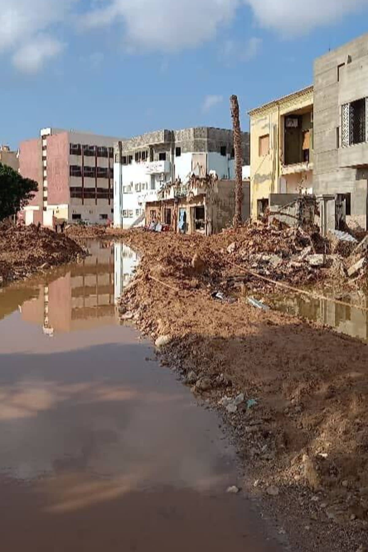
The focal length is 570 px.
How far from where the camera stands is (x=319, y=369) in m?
7.48

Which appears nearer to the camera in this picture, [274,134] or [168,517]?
[168,517]

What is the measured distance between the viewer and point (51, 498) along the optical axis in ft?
15.7

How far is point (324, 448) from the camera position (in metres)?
5.25

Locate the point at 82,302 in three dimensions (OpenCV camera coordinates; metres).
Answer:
(-2.98, 0.77, 16.62)

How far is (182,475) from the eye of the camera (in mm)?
5207

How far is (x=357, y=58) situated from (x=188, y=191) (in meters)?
21.4

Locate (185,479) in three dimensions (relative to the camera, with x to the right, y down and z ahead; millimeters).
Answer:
(12, 1841, 5129)

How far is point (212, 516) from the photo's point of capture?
4480 millimetres

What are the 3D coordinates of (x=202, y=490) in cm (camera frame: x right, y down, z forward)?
(16, 186, 490)

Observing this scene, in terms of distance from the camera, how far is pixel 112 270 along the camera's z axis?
25.3m

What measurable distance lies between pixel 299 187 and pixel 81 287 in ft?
64.0

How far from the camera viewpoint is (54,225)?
61688 mm

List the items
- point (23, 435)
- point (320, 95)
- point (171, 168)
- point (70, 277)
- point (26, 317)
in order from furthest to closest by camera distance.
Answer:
point (171, 168) → point (320, 95) → point (70, 277) → point (26, 317) → point (23, 435)

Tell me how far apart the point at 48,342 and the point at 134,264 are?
1556 centimetres

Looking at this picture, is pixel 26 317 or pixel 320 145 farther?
pixel 320 145

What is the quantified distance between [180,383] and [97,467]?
2.68 m

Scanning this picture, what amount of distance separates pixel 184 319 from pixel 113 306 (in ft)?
15.1

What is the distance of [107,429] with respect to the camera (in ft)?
20.8

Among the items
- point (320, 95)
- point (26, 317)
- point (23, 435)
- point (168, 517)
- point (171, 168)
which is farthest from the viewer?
point (171, 168)

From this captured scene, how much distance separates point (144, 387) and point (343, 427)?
3.17 m

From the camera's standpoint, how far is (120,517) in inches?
177

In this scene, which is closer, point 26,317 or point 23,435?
point 23,435
